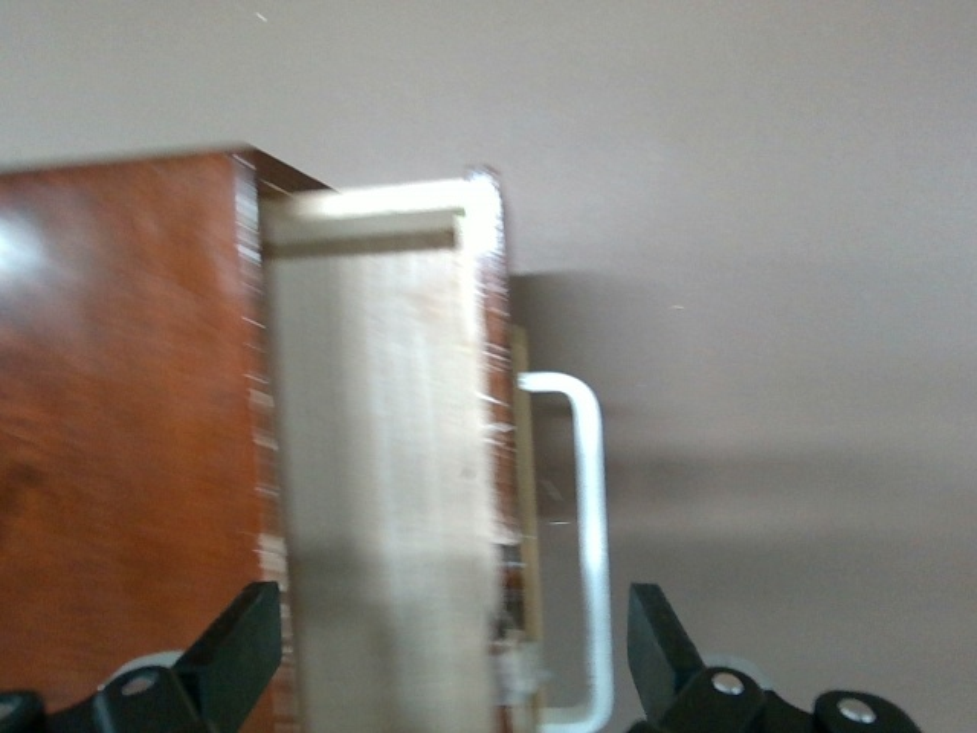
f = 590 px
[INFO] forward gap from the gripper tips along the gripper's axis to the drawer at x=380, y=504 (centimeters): 9.5
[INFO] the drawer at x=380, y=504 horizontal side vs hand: left
